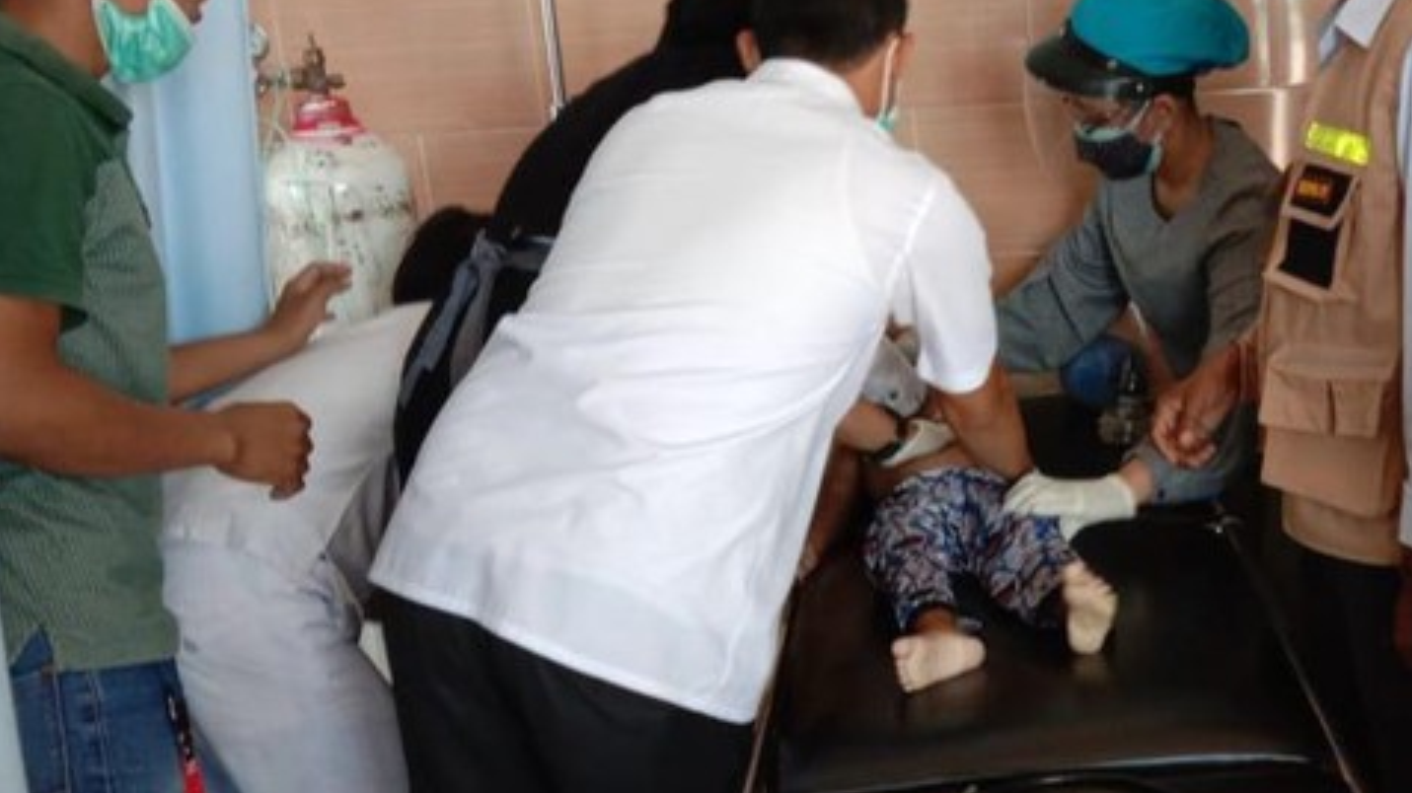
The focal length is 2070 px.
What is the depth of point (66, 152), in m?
2.05
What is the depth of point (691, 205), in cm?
220.0
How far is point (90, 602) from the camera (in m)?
2.19
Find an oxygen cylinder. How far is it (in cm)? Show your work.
Pixel: (335, 199)
Opposite edges: (309, 45), (359, 318)
Apparent size = sqrt((359 - 309)**2 + (318 - 45)**2) = 278 px
True size ~ 43.4 cm
Depth = focal length * true size / apparent size = 2070 * 43.4 / 278 = 323.2 cm
